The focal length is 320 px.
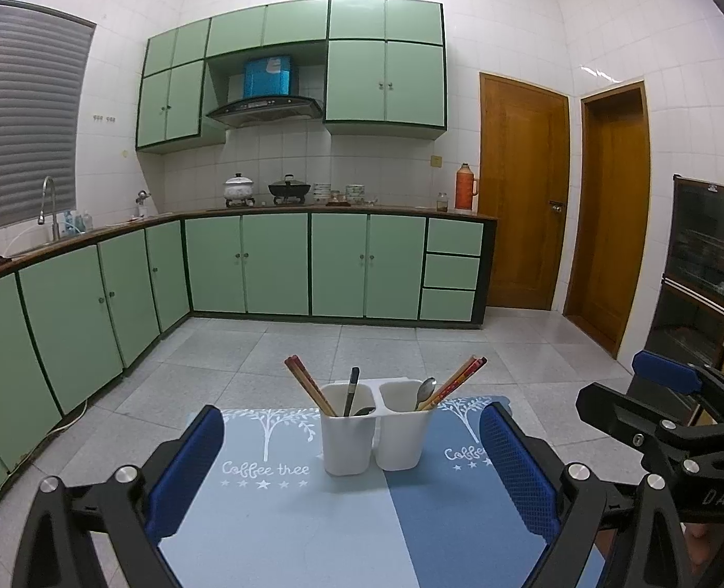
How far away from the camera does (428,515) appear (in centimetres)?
33.4

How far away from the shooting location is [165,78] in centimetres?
168.8

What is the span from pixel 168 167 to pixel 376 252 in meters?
2.062

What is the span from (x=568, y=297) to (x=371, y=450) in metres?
2.752

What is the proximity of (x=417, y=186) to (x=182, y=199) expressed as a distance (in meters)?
2.012

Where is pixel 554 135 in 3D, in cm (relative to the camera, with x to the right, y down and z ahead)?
(166.7, -140.1, 214.7)

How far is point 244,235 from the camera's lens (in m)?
1.985

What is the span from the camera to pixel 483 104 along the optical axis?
211.5cm

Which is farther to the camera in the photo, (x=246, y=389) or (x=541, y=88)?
(x=541, y=88)

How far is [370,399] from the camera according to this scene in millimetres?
403

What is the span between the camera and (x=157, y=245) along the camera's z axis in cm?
168.7

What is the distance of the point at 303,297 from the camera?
2114 mm

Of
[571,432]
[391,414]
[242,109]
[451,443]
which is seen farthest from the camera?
[242,109]

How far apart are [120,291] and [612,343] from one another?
3264 millimetres

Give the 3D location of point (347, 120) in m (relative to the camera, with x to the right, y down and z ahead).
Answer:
(-0.081, -1.120, 1.825)

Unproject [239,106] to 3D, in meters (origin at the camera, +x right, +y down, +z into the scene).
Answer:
(-0.816, -1.296, 1.783)

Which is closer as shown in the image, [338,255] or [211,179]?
[338,255]

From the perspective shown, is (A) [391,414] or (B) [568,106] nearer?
(A) [391,414]

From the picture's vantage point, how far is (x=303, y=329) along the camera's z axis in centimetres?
205.8

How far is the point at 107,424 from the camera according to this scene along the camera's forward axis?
98.6 cm

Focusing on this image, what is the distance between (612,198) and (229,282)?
3051mm

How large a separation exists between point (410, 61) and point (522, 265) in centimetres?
187.3

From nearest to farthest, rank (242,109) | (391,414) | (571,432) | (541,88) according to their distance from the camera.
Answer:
1. (391,414)
2. (571,432)
3. (242,109)
4. (541,88)
